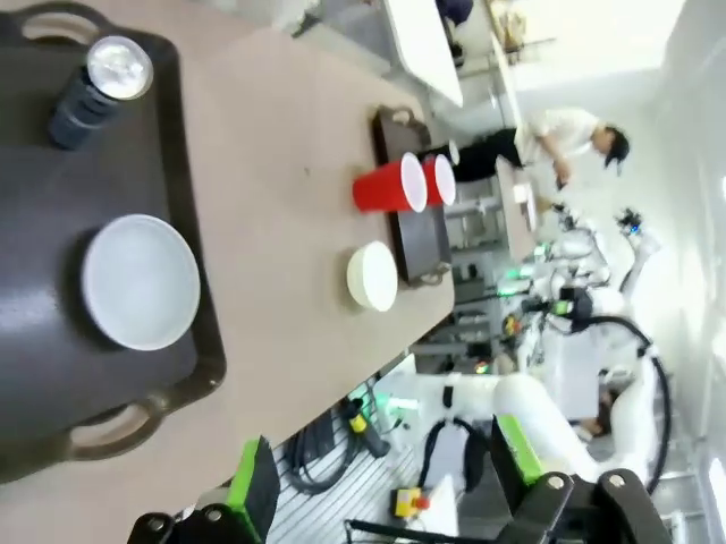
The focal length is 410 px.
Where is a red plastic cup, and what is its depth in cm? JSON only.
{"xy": [394, 187], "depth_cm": 69.1}
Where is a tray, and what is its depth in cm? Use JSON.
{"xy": [66, 379], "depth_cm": 28.7}
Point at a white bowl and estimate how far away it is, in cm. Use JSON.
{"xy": [140, 278], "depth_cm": 35.2}
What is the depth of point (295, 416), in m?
0.564
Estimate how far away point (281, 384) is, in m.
0.547
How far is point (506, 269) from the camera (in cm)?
289.9
